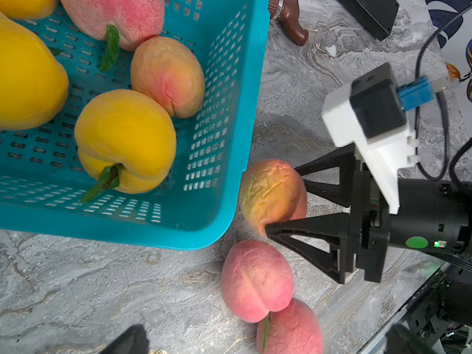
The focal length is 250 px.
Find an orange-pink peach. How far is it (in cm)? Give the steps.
Pixel: (271, 191)
Edges: (256, 163), (284, 221)
Apparent size = sqrt((284 - 256)^2 + (221 - 163)^2) = 64 px
True size: about 5.9 cm
Depth = focal length * true size / apparent size = 250 * 5.9 / 64 = 23.0 cm
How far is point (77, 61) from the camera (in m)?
0.243
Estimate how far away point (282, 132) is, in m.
0.336
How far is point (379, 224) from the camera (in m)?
0.203
